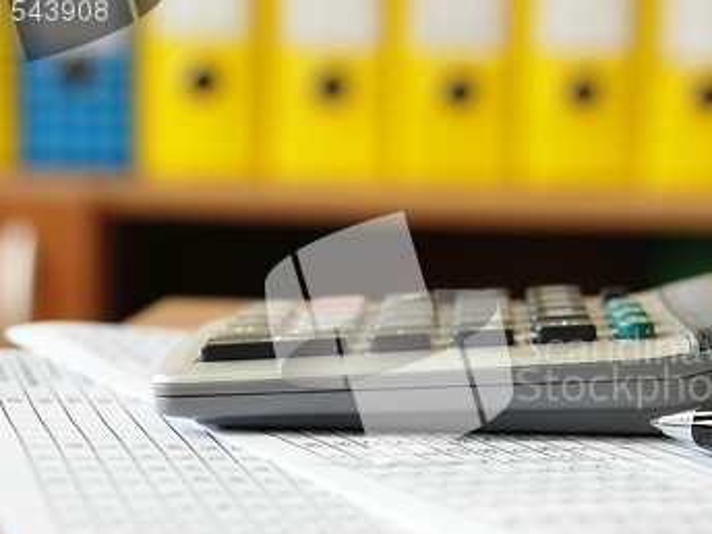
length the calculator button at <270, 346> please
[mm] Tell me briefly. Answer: Measured end to end, the calculator button at <270, 346> is approximately 24 millimetres.
